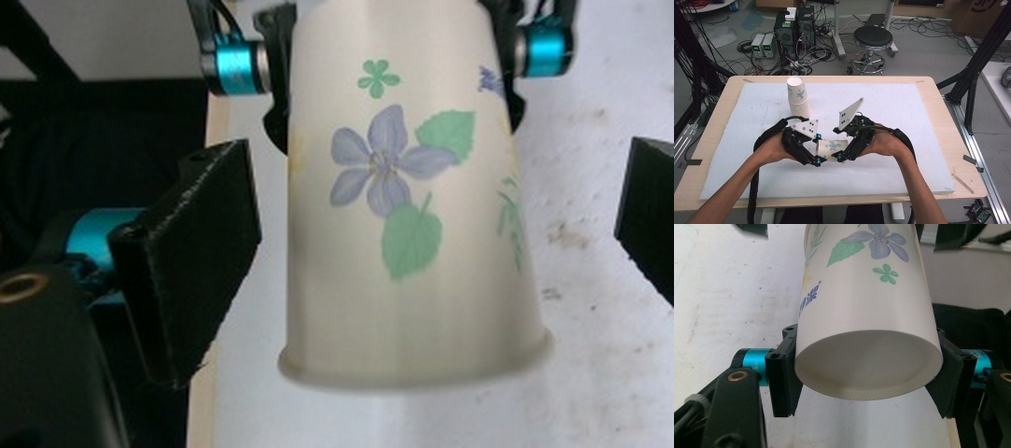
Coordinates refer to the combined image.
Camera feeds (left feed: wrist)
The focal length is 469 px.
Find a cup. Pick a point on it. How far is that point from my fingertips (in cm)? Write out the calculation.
Where the fingertips would meet: at (437, 217), depth ≈ 11.2 cm
Cup: at (402, 212), depth ≈ 8.8 cm
Ahead = object depth − fingertip depth = 8.8 − 11.2 = -2.4 cm
Right of the fingertips ≈ -0.8 cm
Down from the fingertips ≈ -0.2 cm
Distance = √(ahead² + right² + down²) = √((-2.4)² + (-0.8)² + (-0.2)²) = 2.5 cm
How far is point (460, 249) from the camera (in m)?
0.09
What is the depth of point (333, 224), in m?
0.09
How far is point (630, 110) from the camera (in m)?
0.26
